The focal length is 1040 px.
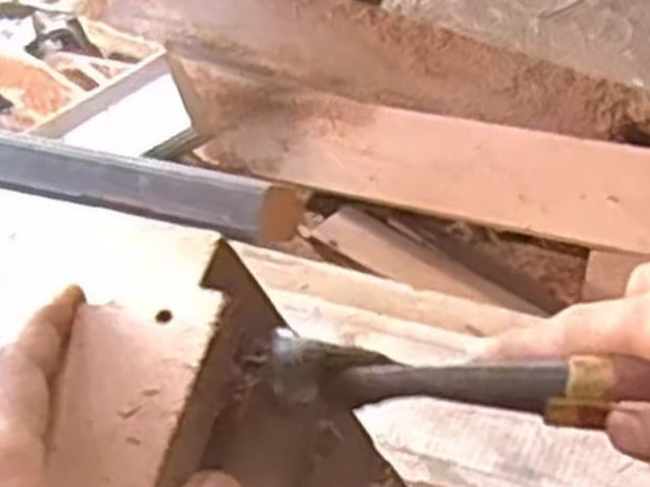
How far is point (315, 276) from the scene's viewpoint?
0.831 m

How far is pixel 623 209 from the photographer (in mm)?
994

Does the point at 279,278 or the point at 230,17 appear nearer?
the point at 279,278

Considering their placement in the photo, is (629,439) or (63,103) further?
(63,103)

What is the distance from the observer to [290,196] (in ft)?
3.715

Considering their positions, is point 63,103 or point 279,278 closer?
point 279,278

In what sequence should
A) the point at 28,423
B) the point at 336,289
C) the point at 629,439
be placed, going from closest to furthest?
1. the point at 28,423
2. the point at 629,439
3. the point at 336,289

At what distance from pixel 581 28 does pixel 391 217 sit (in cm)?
111.1

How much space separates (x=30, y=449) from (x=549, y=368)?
0.145 meters

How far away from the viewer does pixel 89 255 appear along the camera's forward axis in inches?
32.28

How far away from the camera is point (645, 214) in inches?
38.68

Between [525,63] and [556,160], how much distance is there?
0.199 meters

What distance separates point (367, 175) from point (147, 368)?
82.8cm

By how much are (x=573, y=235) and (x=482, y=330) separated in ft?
0.927

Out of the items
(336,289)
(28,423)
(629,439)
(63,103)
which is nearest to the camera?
(28,423)

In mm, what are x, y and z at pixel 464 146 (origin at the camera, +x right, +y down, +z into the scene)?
(147, -103, 1096)

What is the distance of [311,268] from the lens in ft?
2.743

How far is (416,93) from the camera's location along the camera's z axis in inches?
48.19

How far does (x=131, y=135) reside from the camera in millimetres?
1173

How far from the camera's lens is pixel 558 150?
103.6cm

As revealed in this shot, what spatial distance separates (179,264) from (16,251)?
20.94 inches

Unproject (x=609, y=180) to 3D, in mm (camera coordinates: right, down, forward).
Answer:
(281, -61, 1004)

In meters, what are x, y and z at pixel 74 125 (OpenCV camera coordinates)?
(-0.286, -0.138, 1.248)
